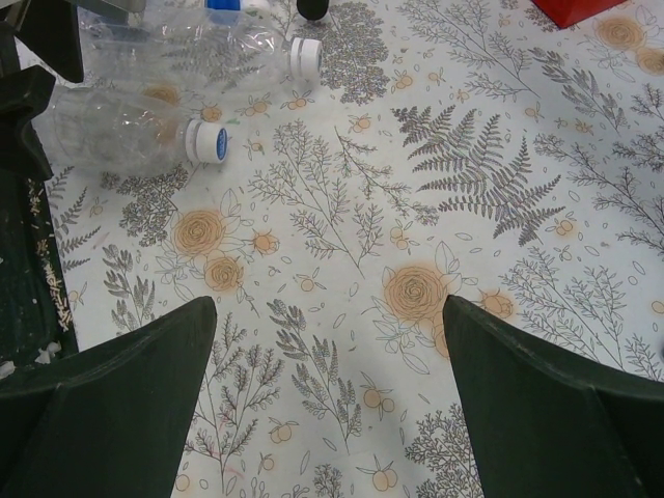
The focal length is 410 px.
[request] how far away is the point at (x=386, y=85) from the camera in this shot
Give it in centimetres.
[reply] Looks like 36 centimetres.
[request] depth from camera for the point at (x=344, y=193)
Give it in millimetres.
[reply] I'd say 321 millimetres.
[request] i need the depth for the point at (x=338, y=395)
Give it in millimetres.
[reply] About 265 millimetres from the camera.
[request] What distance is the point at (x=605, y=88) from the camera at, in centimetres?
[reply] Around 34 centimetres.
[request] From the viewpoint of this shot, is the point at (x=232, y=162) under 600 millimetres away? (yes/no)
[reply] Yes
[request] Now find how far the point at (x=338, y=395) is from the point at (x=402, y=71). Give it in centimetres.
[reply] I'd say 28 centimetres.
